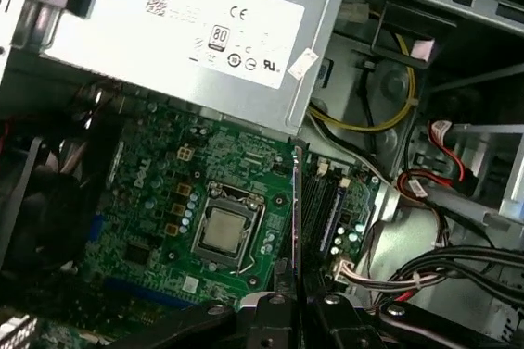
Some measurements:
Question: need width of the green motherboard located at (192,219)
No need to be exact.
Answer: 16 centimeters.

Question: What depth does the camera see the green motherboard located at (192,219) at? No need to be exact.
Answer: 32 centimeters.

